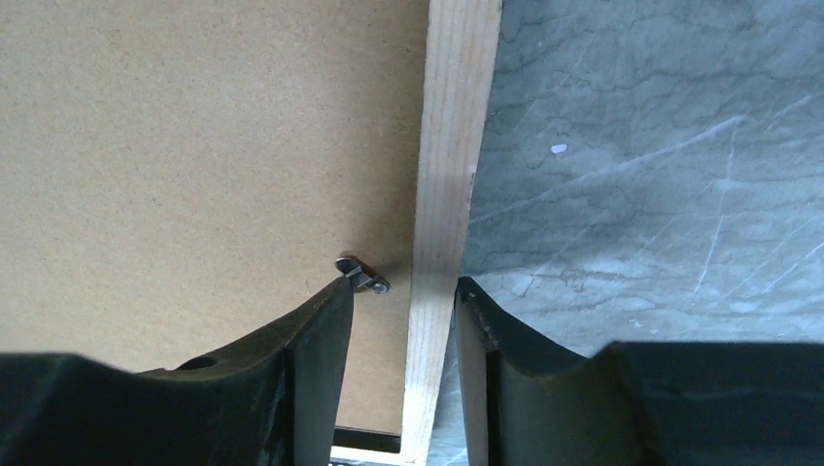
(1) The brown backing board seen at (210, 126) is on the left or the right of the end effector?
Solution: Left.
(2) does the gripper need to shift left to line up with the small metal clip seen at (356, 271)
Solution: Yes.
(3) What's the camera's distance to the small metal clip seen at (356, 271)? [cm] No need to be exact.
Solution: Approx. 15 centimeters.
